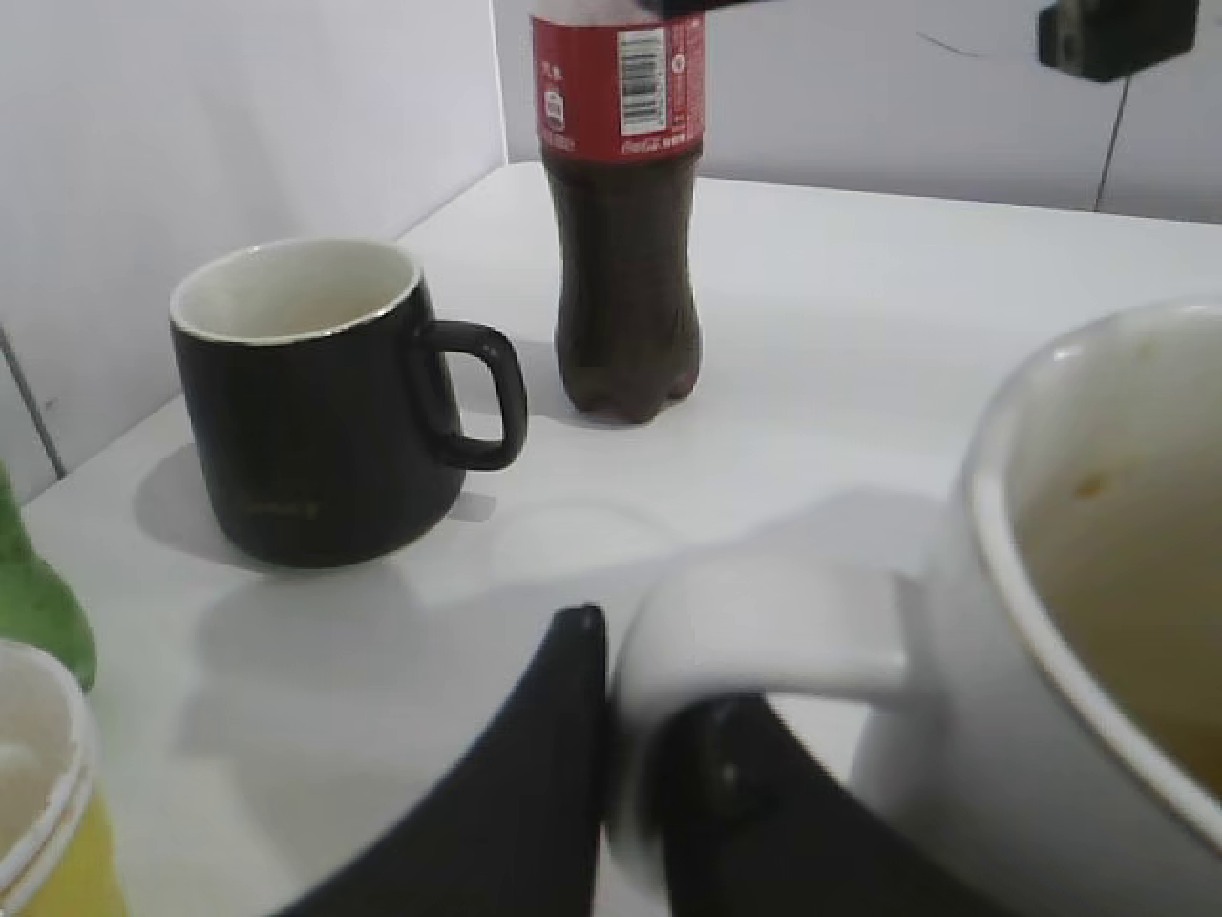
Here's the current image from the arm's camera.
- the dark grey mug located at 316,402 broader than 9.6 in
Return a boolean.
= false
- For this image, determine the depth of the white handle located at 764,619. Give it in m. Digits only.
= 0.089
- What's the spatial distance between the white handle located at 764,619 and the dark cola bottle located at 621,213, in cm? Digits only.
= 27.4
